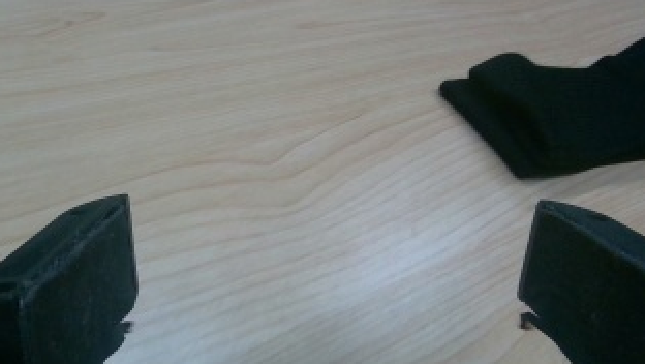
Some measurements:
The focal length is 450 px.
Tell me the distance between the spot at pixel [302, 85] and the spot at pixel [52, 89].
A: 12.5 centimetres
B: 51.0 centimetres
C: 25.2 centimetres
A
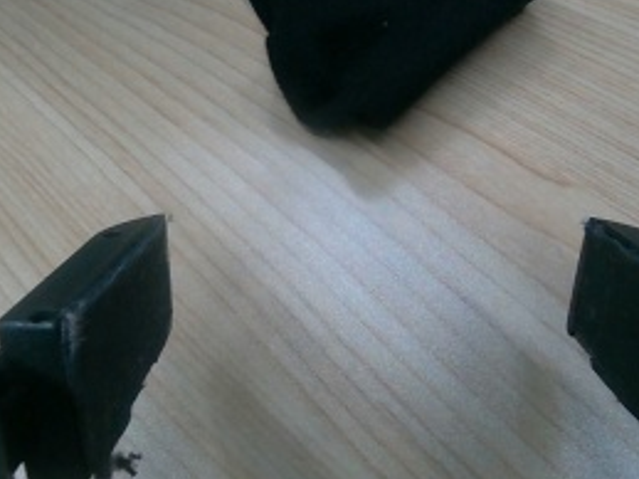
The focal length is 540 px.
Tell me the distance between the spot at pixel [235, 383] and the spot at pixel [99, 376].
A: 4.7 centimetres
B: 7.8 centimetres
A
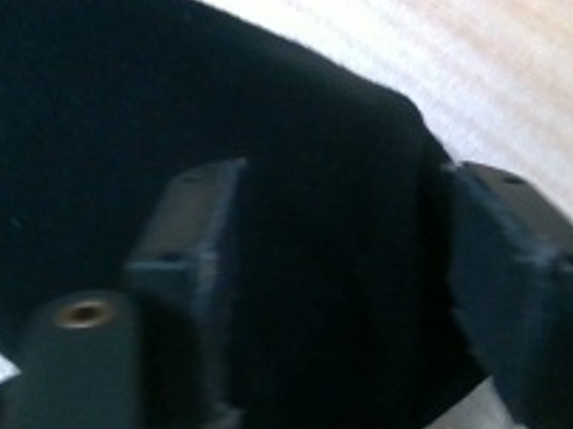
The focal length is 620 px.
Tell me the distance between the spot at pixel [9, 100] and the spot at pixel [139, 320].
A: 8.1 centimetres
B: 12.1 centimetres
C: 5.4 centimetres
A
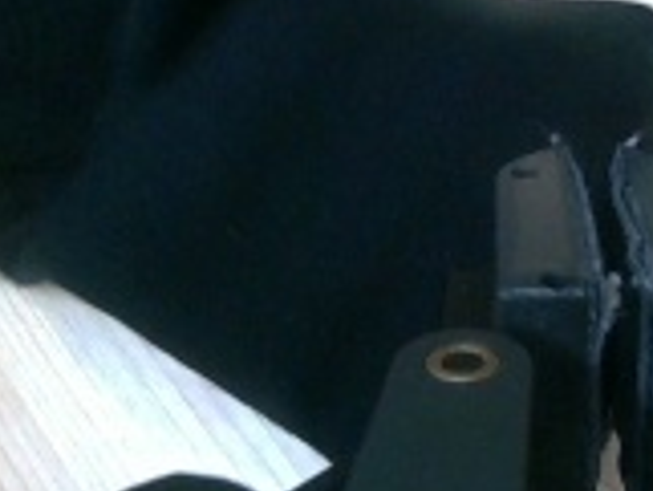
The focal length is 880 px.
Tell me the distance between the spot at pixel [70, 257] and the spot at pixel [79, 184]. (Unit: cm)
1.5 centimetres.
